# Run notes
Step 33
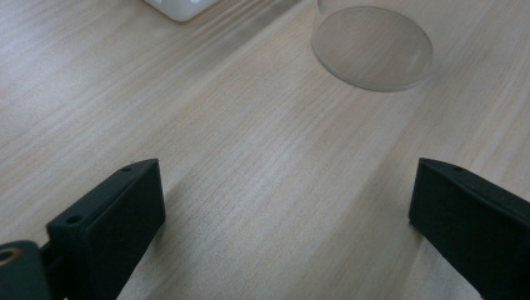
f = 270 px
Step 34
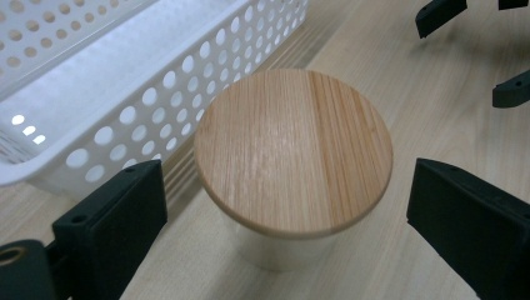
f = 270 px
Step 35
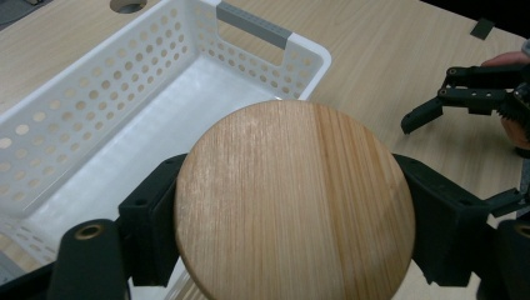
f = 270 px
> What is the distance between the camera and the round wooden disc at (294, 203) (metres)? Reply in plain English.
It's about 0.066 meters away.
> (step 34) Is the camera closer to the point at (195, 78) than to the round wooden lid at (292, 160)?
no
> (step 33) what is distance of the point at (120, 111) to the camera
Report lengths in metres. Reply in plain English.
Looks like 0.119 meters.
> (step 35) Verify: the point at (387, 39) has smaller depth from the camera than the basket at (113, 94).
no
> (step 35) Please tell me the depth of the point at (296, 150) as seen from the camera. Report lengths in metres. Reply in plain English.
0.072 meters.
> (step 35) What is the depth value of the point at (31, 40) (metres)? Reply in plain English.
Somewhere near 0.325 meters.
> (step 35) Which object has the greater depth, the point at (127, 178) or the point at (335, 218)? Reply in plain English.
I think the point at (127, 178).
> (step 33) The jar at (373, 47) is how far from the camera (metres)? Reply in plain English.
The depth is 0.139 meters.
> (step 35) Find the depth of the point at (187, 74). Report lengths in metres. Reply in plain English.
Estimated at 0.310 meters.
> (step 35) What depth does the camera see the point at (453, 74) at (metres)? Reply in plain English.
It's 0.252 meters away.
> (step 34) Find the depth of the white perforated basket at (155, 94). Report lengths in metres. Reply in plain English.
The depth is 0.136 meters.
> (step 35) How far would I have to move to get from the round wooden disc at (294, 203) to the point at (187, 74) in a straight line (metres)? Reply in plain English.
The distance is about 0.282 meters.
